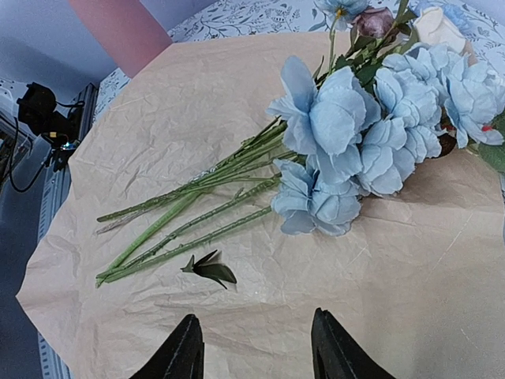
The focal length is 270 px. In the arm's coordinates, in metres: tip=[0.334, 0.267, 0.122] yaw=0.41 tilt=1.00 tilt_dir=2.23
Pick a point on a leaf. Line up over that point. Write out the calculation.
Leaf: pixel (321, 24)
Going straight down, the gripper lands at: (302, 324)
Error right in the picture ≈ 0.074 m
Error up in the picture ≈ 0.390 m
Picture right, in the arm's axes = (cos(yaw), sin(yaw)) = (cos(0.41), sin(0.41)) = (0.917, 0.399)
Picture up, in the arm's axes = (-sin(yaw), cos(yaw)) = (-0.399, 0.917)
Move = error right × picture right + error up × picture up = 0.074 × (0.917, 0.399) + 0.390 × (-0.399, 0.917) = (-0.088, 0.387) m
New position = tip + move = (0.334, 0.267) + (-0.088, 0.387) = (0.246, 0.654) m
Length of the move = √((-0.088)² + 0.387²) = 0.397 m
Lined up to begin with (within 0.02 m)? 0.397 ≥ 0.02, so no
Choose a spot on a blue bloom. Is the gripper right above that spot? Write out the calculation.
Blue bloom: pixel (311, 204)
Going straight down, the gripper lands at: (302, 324)
Error right in the picture ≈ 0.014 m
Error up in the picture ≈ 0.082 m
Picture right, in the arm's axes = (cos(yaw), sin(yaw)) = (cos(0.41), sin(0.41)) = (0.917, 0.399)
Picture up, in the arm's axes = (-sin(yaw), cos(yaw)) = (-0.399, 0.917)
Move = error right × picture right + error up × picture up = 0.014 × (0.917, 0.399) + 0.082 × (-0.399, 0.917) = (-0.020, 0.081) m
New position = tip + move = (0.334, 0.267) + (-0.020, 0.081) = (0.314, 0.348) m
Length of the move = √((-0.020)² + 0.081²) = 0.083 m
Lined up (within 0.02 m)? 0.083 ≥ 0.02, so no
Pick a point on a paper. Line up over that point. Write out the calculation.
Paper: pixel (413, 282)
Going straight down, the gripper lands at: (302, 324)
Error right in the picture ≈ 0.079 m
Error up in the picture ≈ 0.019 m
Picture right, in the arm's axes = (cos(yaw), sin(yaw)) = (cos(0.41), sin(0.41)) = (0.917, 0.399)
Picture up, in the arm's axes = (-sin(yaw), cos(yaw)) = (-0.399, 0.917)
Move = error right × picture right + error up × picture up = 0.079 × (0.917, 0.399) + 0.019 × (-0.399, 0.917) = (0.065, 0.049) m
New position = tip + move = (0.334, 0.267) + (0.065, 0.049) = (0.399, 0.316) m
Length of the move = √(0.065² + 0.049²) = 0.081 m
Lined up to begin with (within 0.02 m)? 0.081 ≥ 0.02, so no
